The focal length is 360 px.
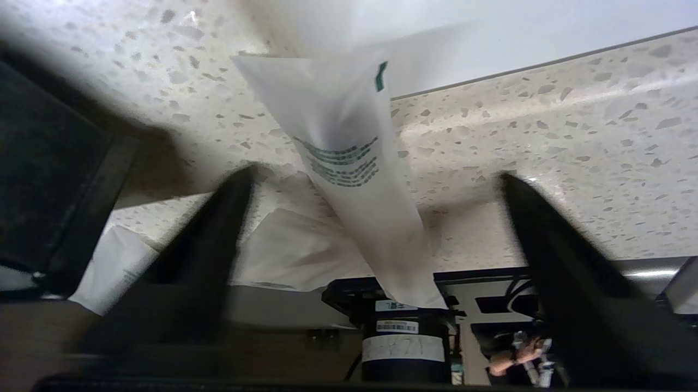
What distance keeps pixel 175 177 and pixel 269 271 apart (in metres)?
0.085

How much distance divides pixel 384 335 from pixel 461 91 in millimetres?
271

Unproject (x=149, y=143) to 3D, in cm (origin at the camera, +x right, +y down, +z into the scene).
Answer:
(-6.7, -1.9, 12.0)

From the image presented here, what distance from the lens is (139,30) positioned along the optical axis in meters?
0.086

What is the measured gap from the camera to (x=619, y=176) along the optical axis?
4.77 inches

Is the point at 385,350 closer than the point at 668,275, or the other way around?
the point at 668,275

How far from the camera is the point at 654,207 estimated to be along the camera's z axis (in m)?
0.137

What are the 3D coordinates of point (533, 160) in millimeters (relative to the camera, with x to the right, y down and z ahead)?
(60, -13, 115)

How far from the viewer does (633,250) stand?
0.563 ft

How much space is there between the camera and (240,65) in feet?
0.289

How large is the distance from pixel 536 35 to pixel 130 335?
0.353 feet

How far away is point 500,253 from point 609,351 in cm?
11.8

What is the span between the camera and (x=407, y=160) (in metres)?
0.119

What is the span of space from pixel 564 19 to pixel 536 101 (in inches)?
0.87

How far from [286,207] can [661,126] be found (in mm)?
127

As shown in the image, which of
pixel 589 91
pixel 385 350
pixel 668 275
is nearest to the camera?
pixel 589 91

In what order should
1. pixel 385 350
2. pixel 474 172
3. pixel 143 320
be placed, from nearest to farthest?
pixel 143 320 < pixel 474 172 < pixel 385 350

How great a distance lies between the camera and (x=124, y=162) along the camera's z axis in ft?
0.321

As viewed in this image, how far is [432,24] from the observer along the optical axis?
0.268 ft

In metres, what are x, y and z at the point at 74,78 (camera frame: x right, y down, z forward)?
(-0.076, -0.034, 0.098)

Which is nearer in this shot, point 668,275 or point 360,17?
point 360,17

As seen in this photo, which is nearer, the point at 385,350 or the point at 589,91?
the point at 589,91

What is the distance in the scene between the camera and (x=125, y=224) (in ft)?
0.567
